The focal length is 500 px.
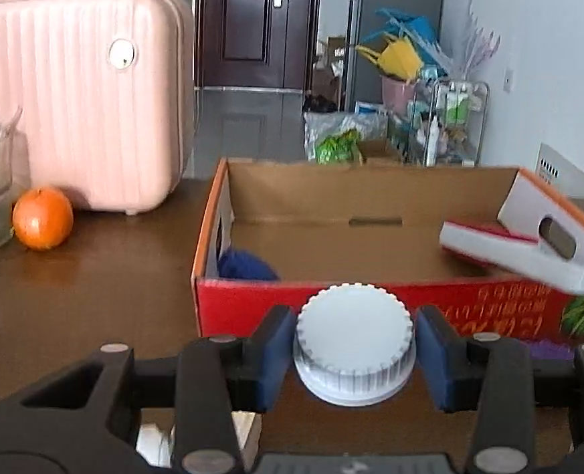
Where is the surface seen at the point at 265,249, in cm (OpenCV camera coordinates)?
(-2.6, 1.2, 47.8)

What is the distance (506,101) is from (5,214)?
1790 mm

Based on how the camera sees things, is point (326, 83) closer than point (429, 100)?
No

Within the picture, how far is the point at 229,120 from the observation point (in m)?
3.75

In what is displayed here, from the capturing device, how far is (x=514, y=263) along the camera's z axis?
322 mm

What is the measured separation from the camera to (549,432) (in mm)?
265

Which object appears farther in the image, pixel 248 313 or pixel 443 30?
pixel 443 30

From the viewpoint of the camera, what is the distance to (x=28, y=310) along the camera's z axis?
0.37 meters

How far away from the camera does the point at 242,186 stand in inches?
19.97

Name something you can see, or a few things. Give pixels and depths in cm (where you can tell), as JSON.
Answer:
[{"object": "white-and-red carton", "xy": [520, 254], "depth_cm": 31.8}, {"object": "round white ribbed cap", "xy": [354, 344], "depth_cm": 14.0}, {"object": "pink case", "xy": [65, 97], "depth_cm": 45.4}, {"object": "red cardboard box", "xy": [413, 311]}]

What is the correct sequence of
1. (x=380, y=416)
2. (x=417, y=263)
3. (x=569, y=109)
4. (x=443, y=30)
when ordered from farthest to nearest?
(x=443, y=30), (x=569, y=109), (x=417, y=263), (x=380, y=416)

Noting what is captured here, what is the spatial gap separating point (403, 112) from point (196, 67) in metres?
2.80

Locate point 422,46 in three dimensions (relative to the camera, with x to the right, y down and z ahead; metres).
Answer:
(0.641, -0.953, 2.318)

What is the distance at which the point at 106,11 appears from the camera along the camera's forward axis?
0.41 meters

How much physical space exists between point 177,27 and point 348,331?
422 millimetres

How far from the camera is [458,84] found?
6.225 ft

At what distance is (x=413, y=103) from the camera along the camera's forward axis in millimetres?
2301

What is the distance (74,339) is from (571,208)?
441 millimetres
